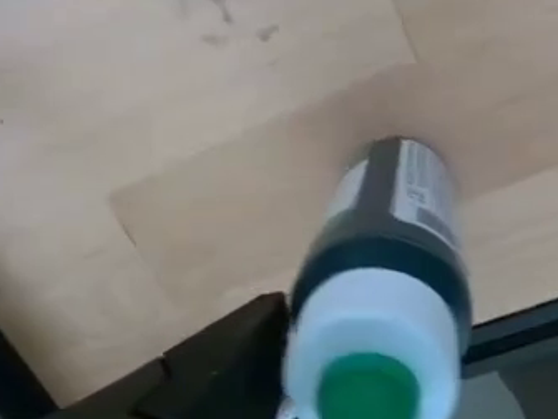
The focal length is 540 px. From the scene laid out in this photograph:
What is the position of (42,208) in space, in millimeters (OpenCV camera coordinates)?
(-83, 0, 211)

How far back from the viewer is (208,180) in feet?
0.617

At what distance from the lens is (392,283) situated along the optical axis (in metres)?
0.083

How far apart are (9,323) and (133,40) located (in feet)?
0.429

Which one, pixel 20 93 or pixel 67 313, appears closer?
pixel 20 93

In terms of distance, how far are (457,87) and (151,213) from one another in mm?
113

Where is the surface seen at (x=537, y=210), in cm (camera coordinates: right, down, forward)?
(8.2, 0.0, 16.0)

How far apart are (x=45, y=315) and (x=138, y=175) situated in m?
0.077

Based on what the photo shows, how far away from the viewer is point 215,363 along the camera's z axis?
0.076 meters

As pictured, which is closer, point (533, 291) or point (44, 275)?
point (533, 291)

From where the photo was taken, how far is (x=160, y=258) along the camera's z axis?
0.675 feet

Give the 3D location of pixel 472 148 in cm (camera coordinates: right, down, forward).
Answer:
(6.0, -1.9, 15.9)

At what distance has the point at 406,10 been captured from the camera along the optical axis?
0.150m

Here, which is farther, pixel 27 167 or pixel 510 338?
pixel 27 167

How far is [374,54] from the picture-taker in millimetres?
157

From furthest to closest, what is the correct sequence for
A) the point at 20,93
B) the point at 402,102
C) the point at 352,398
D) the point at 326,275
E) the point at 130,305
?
the point at 130,305 → the point at 20,93 → the point at 402,102 → the point at 326,275 → the point at 352,398

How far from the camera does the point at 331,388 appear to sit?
2.91 inches

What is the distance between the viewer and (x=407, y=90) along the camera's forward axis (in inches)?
6.22

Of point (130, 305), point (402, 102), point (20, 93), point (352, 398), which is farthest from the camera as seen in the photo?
point (130, 305)

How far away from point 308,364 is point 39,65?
0.501ft

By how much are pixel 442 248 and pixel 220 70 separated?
0.104 m

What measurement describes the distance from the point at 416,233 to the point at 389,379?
0.030 m

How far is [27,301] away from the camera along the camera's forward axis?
23.1 cm
